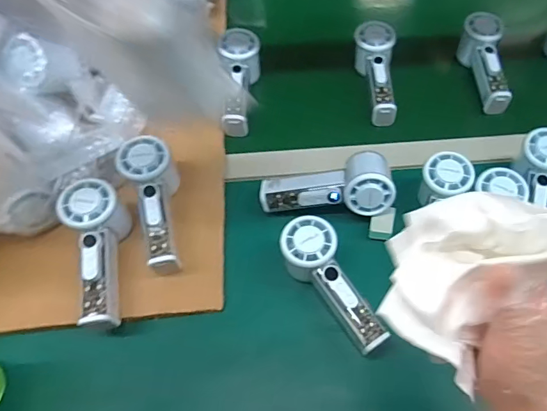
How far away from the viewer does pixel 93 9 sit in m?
0.685

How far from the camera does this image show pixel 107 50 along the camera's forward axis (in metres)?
0.713

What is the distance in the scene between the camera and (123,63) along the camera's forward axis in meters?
0.730

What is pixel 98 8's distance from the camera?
27.08 inches

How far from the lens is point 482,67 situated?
23.21 inches

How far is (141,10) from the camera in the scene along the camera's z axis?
71.0cm

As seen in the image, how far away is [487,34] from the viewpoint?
0.596 m

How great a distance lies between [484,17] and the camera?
1.970ft

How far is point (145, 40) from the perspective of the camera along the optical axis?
0.723 metres
